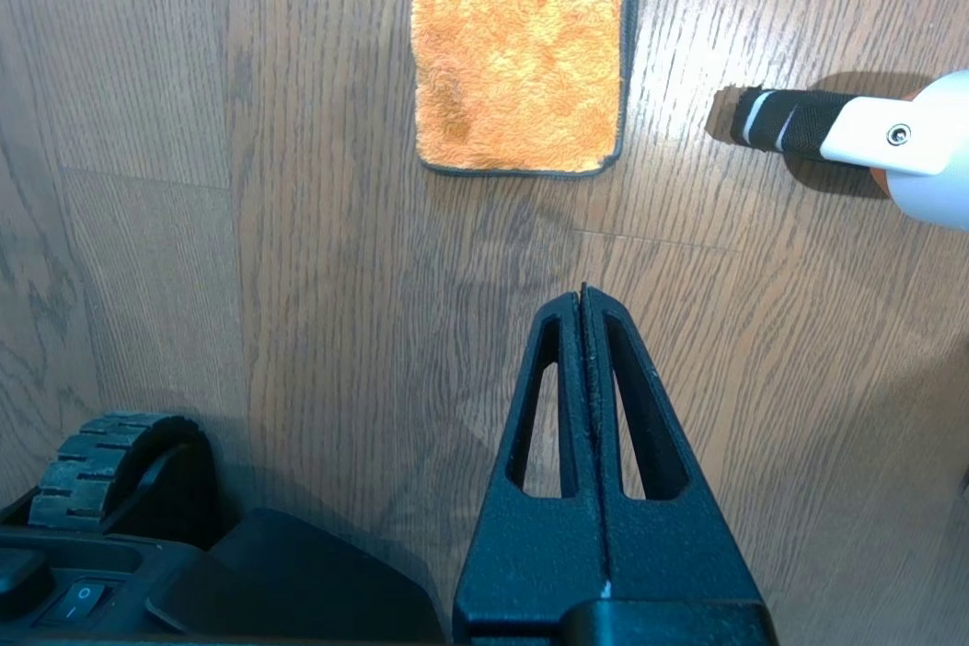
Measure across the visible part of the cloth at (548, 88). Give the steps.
Actual span ≈ 14.1 cm
Opposite edges: (416, 88), (628, 88)
Span in pixels = 628 − 416 = 212 px
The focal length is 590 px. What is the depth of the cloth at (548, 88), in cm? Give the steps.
Distance from the camera = focal length × actual span ÷ span in pixels = 590 × 14.1 ÷ 212 = 39.2 cm
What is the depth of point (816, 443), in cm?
48.9
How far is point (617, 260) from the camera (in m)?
0.44
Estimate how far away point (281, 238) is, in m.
0.44
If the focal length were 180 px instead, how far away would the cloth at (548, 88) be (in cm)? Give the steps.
Distance from the camera = focal length × actual span ÷ span in pixels = 180 × 14.1 ÷ 212 = 12.0 cm
